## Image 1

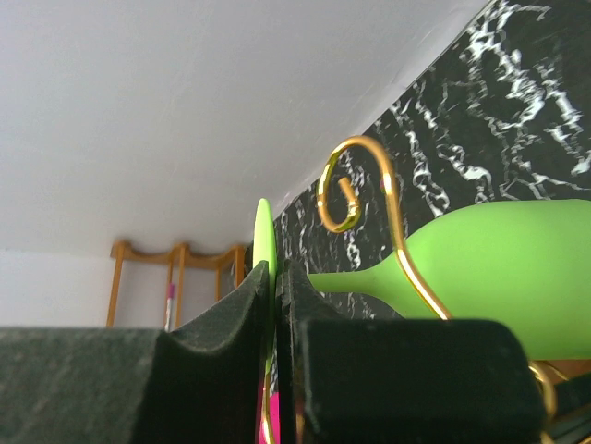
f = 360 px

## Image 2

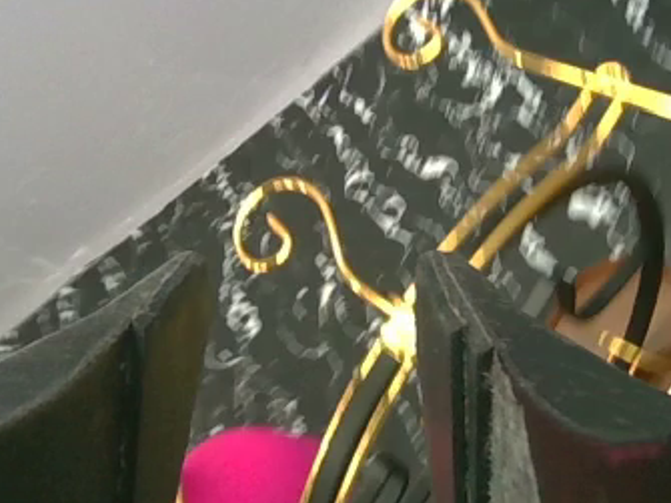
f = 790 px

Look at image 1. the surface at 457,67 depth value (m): 0.444
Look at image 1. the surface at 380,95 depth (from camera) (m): 0.542
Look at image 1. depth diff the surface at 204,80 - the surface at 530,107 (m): 0.145
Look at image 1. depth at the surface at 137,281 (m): 0.947
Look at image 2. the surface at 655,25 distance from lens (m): 0.605
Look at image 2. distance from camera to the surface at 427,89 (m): 0.703
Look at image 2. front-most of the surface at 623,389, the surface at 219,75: surface at 623,389
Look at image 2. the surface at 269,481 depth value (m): 0.423
